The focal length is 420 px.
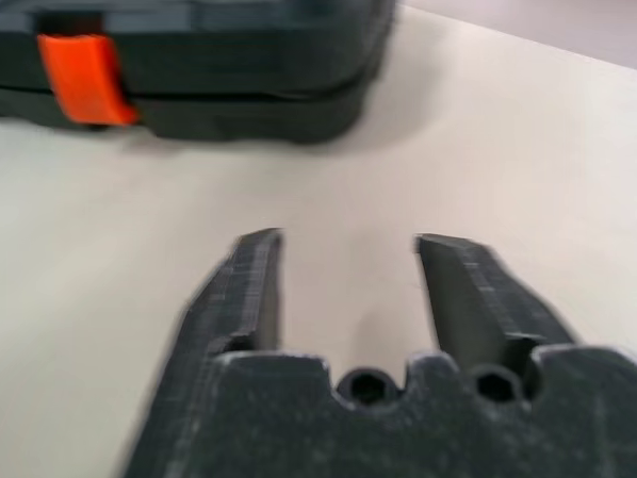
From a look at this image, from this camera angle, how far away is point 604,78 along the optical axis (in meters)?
0.22

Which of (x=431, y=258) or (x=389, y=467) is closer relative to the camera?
(x=389, y=467)

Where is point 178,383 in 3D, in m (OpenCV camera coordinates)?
(-0.022, 0.023, 0.066)

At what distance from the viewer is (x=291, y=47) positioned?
15.8 centimetres

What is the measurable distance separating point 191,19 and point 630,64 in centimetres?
23.1

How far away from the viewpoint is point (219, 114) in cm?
18.5

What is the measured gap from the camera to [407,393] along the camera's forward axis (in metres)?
0.06

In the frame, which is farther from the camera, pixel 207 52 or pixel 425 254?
pixel 207 52

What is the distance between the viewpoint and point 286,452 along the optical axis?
0.05 meters

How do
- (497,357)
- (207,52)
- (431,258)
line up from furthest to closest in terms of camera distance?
1. (207,52)
2. (431,258)
3. (497,357)

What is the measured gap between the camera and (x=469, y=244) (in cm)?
9.0

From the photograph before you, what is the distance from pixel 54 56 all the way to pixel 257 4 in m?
0.09

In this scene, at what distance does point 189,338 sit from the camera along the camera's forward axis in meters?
0.07

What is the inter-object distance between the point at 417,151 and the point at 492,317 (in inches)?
5.16

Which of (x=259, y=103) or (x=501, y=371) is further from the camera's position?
(x=259, y=103)

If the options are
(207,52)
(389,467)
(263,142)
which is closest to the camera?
(389,467)

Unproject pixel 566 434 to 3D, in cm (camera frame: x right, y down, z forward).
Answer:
(3.2, 2.5, 5.3)

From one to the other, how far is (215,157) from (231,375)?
0.502 ft

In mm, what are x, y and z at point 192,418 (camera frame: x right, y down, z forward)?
(-18, 26, 61)

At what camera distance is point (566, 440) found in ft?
0.17

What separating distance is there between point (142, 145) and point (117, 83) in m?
0.03

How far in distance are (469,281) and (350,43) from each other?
0.12 meters

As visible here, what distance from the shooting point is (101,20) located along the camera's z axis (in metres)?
0.17
